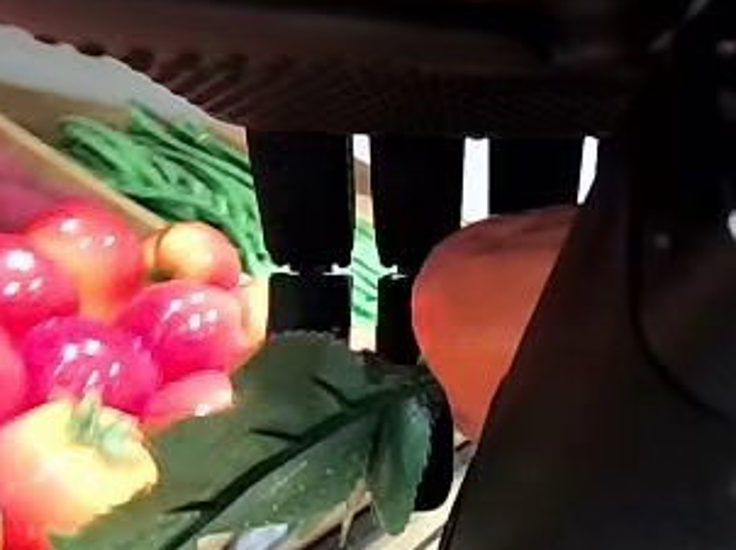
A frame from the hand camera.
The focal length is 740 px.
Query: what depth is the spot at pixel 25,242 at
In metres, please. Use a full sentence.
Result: The spot at pixel 25,242 is at a depth of 0.455 m.
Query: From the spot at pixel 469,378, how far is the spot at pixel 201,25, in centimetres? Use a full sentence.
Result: A string stretched from the spot at pixel 469,378 to the spot at pixel 201,25 would measure 6.1 cm.
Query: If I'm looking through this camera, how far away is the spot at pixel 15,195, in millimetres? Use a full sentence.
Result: The spot at pixel 15,195 lies at roughly 571 mm from the camera.
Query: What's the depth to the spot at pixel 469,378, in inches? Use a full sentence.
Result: Seen from the camera, the spot at pixel 469,378 lies at a depth of 4.2 in.
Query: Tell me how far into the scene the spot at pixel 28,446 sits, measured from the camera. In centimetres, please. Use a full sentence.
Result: From the lens, the spot at pixel 28,446 is about 29.9 cm away.
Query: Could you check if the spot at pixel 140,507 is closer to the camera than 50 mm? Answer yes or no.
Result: no
